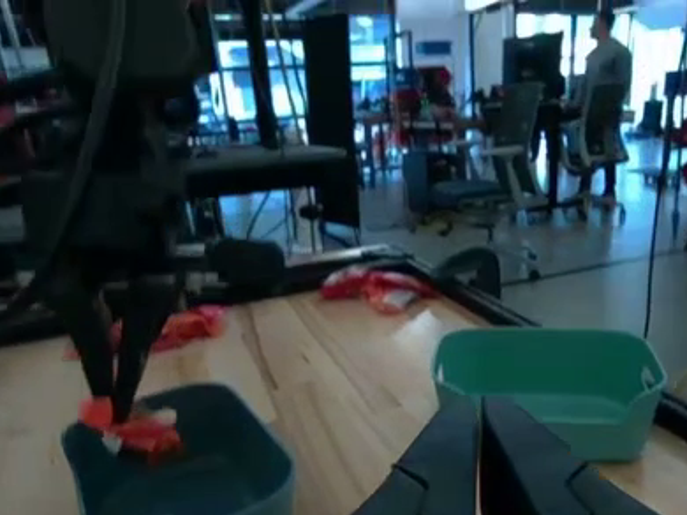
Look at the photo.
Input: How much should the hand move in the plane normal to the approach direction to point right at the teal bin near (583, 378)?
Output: Right: 12.9 centimetres, down: 14.6 centimetres
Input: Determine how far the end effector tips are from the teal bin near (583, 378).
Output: Approx. 37.1 centimetres
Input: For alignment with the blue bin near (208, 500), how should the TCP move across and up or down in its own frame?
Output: Left: 13.8 centimetres, down: 18.0 centimetres
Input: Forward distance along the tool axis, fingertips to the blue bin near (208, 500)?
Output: Approx. 20.7 centimetres
